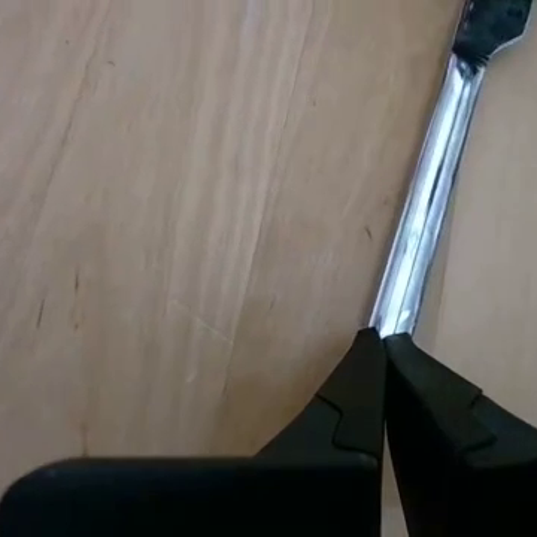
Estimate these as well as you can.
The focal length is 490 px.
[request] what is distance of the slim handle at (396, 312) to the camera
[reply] approx. 9.5 cm
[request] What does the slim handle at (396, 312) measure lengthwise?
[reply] approx. 6.1 cm
